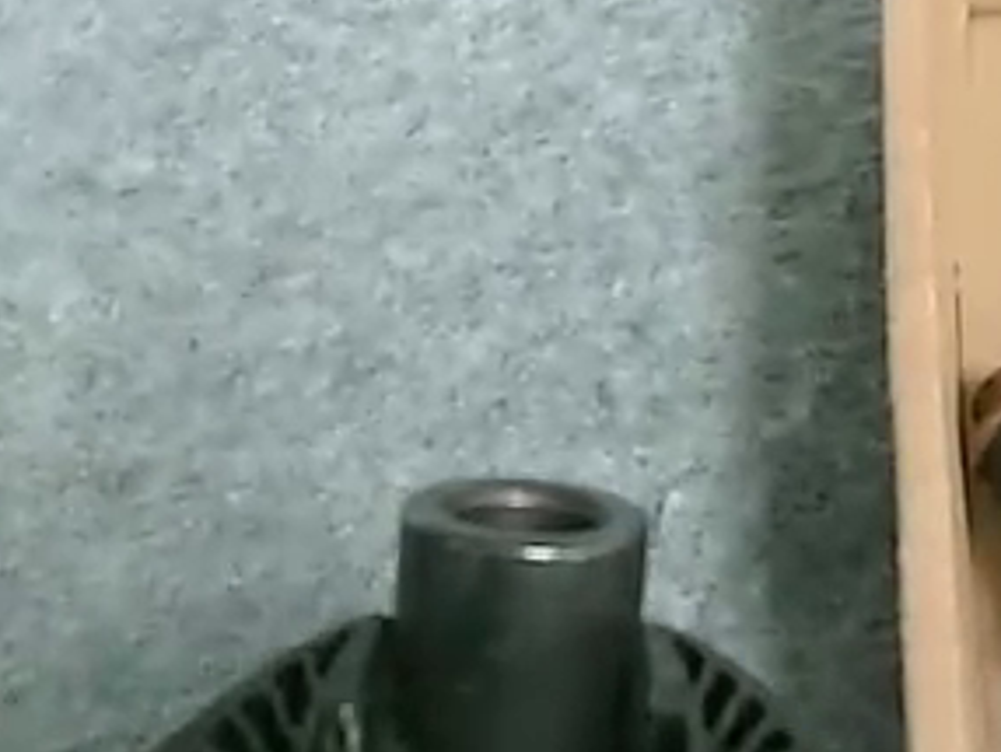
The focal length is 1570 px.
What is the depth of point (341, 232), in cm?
26.6
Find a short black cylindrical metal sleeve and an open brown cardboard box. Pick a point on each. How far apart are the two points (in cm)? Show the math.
Short black cylindrical metal sleeve: pixel (519, 582), depth ≈ 11.8 cm
Open brown cardboard box: pixel (932, 334), depth ≈ 18.3 cm
Offset in the image plane ≈ 4.9 cm
Depth offset = 18.3 − 11.8 = 6.5 cm
Distance = √(offset in the image plane² + depth offset²) = √(4.9² + 6.5²) = 8.1 cm
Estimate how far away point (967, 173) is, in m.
0.241
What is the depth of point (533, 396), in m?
0.240
